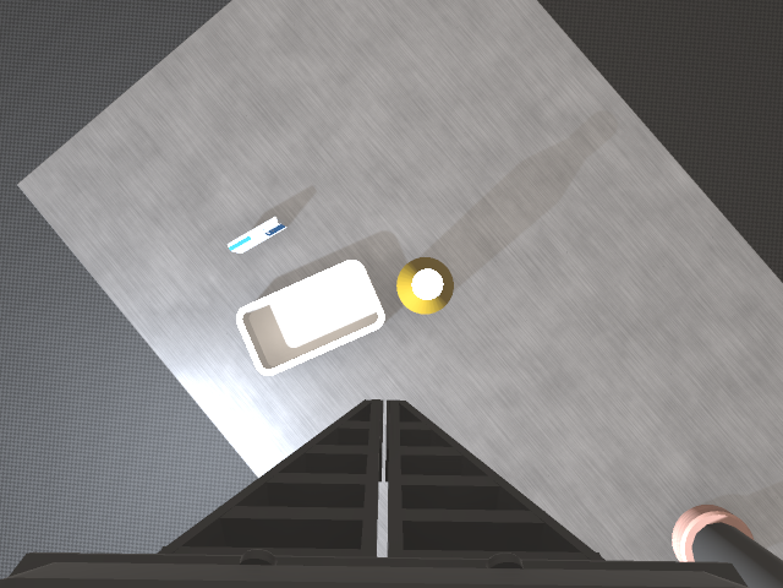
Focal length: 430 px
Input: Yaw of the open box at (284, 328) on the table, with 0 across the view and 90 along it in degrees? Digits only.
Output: 24
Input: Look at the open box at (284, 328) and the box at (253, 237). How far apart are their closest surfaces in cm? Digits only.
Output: 6.8
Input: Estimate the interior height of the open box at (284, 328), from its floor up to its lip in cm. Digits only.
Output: 2.3
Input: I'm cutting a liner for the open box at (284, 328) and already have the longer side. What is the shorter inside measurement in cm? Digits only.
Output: 7.6
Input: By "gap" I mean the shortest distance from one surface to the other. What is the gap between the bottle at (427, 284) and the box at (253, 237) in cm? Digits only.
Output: 16.1
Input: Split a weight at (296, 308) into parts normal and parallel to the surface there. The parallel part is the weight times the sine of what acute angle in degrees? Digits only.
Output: 0
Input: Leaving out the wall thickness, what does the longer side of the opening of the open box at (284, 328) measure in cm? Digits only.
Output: 15.5
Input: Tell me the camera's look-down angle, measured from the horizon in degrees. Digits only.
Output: 89
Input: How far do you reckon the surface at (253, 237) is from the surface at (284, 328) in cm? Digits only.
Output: 12.1
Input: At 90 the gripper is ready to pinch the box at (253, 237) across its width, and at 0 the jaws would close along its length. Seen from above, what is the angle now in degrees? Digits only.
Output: 31
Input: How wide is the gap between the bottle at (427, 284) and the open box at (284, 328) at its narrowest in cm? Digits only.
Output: 2.4
